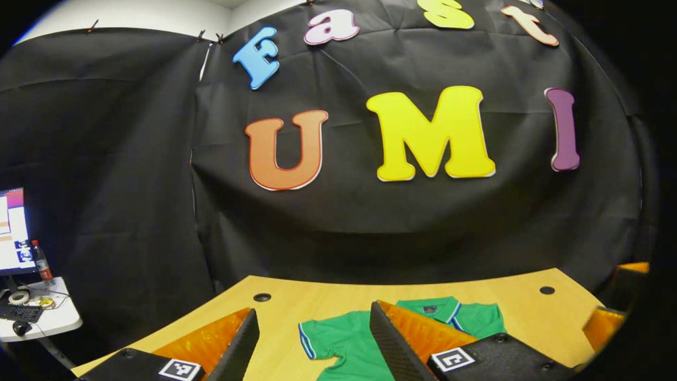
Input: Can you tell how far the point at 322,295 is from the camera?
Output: 0.527 m
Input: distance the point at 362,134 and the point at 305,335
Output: 0.570 m
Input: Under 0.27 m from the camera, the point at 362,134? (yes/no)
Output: No
